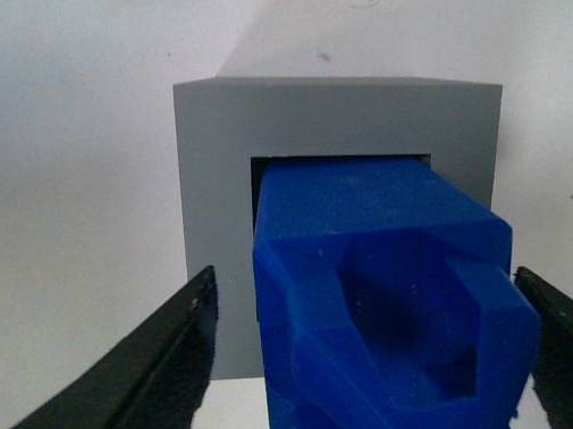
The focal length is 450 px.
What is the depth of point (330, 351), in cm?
6.2
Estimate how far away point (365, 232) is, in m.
0.078
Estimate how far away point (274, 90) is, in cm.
11.7
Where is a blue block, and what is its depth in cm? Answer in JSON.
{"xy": [401, 330], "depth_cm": 8.1}
